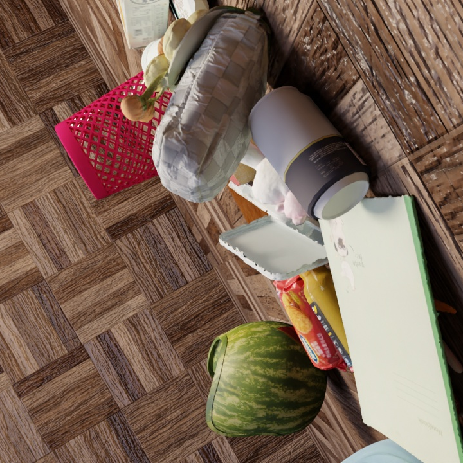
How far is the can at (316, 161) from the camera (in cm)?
51.9
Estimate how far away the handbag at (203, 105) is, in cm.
56.4
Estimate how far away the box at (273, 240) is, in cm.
73.2
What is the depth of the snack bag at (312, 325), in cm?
85.7
